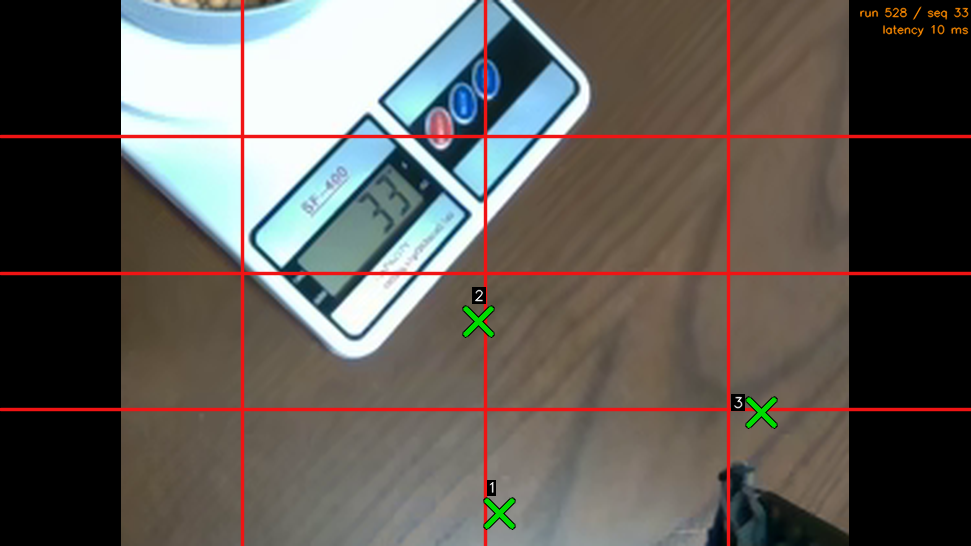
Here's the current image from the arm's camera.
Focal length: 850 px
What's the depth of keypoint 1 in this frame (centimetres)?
32.4 cm.

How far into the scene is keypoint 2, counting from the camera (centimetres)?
33.7 cm.

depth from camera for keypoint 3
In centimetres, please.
36.6 cm.

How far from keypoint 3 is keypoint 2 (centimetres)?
12.0 cm.

